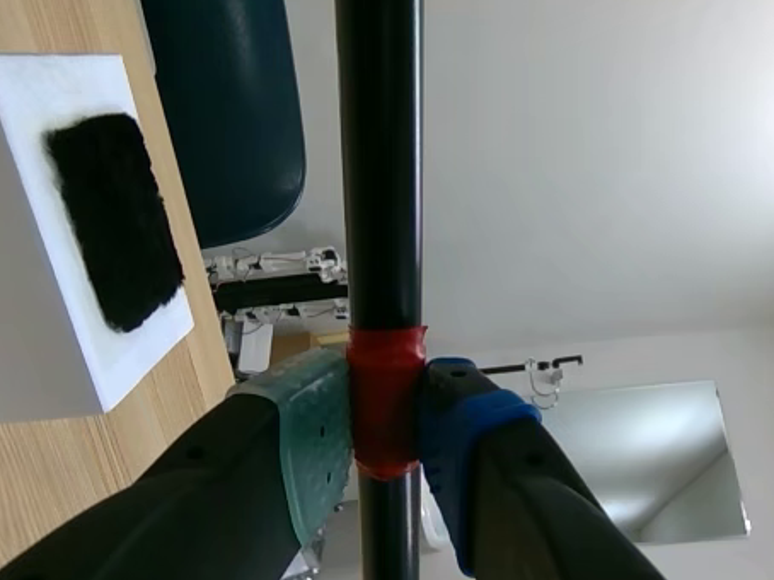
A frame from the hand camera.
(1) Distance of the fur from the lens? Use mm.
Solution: 300
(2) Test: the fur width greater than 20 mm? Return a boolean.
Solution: true
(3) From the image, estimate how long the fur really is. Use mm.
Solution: 92
